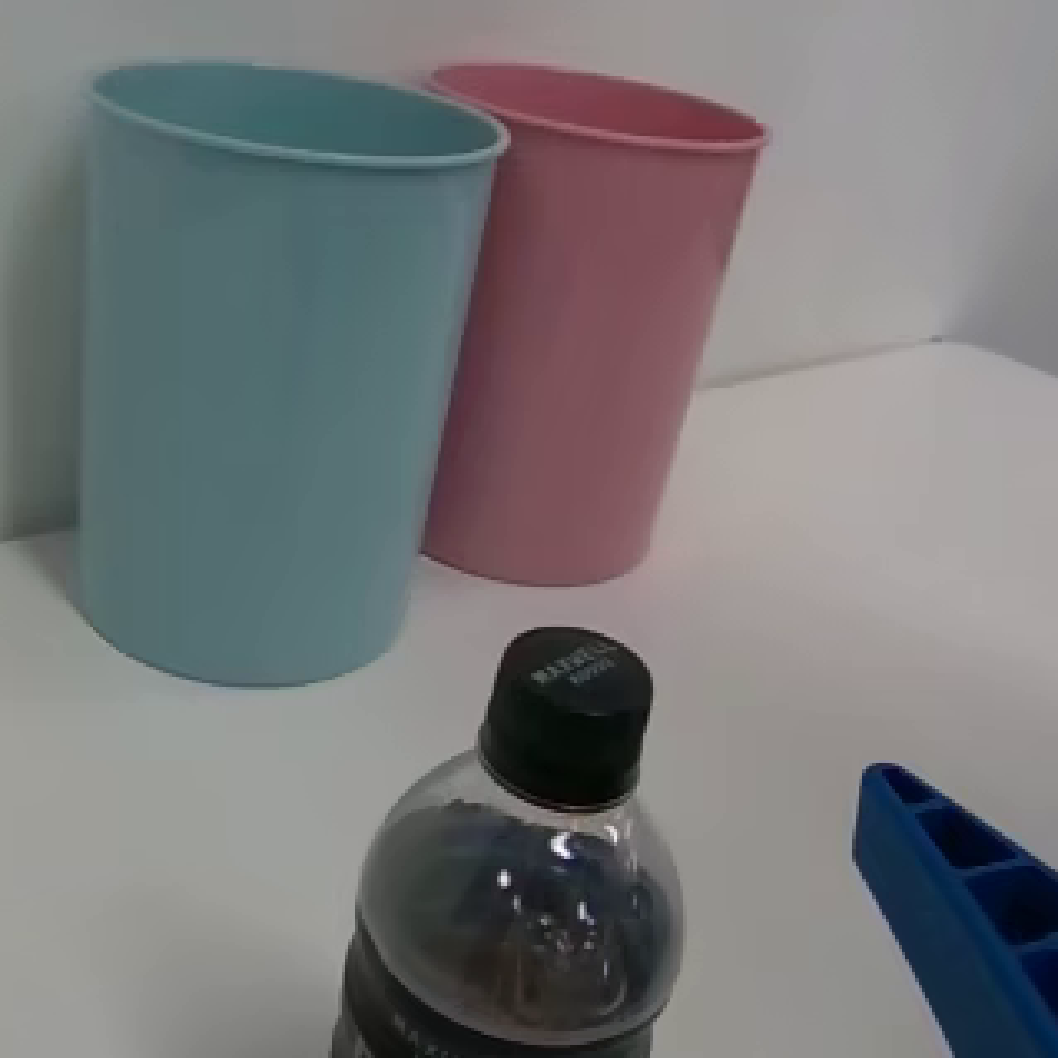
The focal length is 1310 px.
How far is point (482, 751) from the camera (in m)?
0.258
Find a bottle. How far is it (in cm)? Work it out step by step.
Position in the image: (495, 1023)
Edge pixels: (341, 975), (651, 1031)
Size in the image = √((651 - 341)² + (1031 - 975)²) = 315 px
True size ≈ 6.6 cm
Depth = focal length × true size / size in the image = 1310 × 6.6 / 315 = 27.4 cm
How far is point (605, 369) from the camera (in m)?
0.590
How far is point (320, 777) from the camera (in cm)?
49.0
